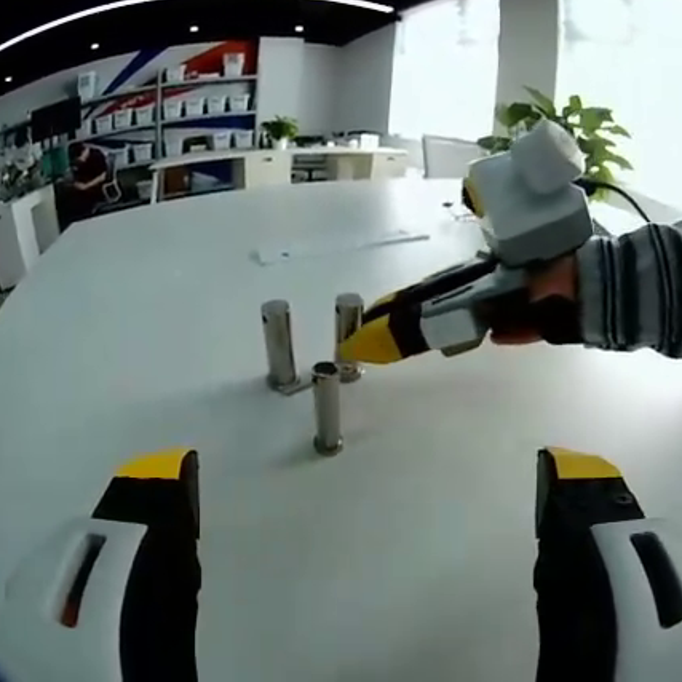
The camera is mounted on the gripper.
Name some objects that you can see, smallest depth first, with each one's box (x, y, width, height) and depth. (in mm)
1. silver metal cylinder: [311, 361, 32, 96]; 189 mm
2. silver metal cylinder: [334, 294, 30, 89]; 226 mm
3. silver metal cylinder: [260, 300, 39, 90]; 234 mm
4. green potted plant: [478, 86, 154, 98]; 581 mm
5. white chair: [422, 134, 64, 45]; 1610 mm
6. white desk: [150, 147, 257, 56]; 2575 mm
7. green potted plant: [262, 115, 37, 35]; 2856 mm
8. white storage bin: [94, 115, 19, 19]; 3297 mm
9. white storage bin: [163, 99, 21, 21]; 3691 mm
10. white storage bin: [131, 142, 22, 21]; 3751 mm
11. white storage bin: [224, 53, 20, 25]; 3764 mm
12. white storage bin: [184, 97, 22, 20]; 3814 mm
13. white storage bin: [228, 94, 21, 18]; 4102 mm
14. white storage bin: [211, 131, 21, 21]; 4230 mm
15. white storage bin: [233, 131, 21, 18]; 4381 mm

